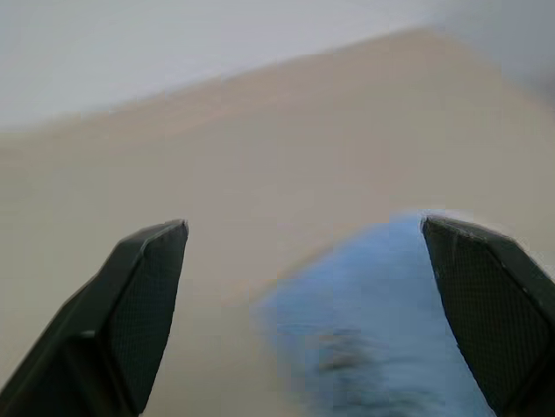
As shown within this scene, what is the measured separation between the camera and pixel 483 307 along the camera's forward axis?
2.91 inches

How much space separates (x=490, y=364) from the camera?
72 millimetres

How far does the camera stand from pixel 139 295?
0.224 feet

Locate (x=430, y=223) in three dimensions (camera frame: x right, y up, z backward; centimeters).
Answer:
(4.3, -0.4, -9.8)

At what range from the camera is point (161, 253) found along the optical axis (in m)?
0.080

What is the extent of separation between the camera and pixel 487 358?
0.239 ft

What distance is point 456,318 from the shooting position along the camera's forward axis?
0.278 feet

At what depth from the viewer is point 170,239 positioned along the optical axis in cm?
8.8

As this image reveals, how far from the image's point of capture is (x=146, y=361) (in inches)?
2.80

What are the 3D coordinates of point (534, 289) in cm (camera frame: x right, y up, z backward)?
(4.7, -1.5, -6.3)

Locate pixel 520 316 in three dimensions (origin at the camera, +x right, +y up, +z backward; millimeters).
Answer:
(45, -20, -64)

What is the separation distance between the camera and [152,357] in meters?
0.074
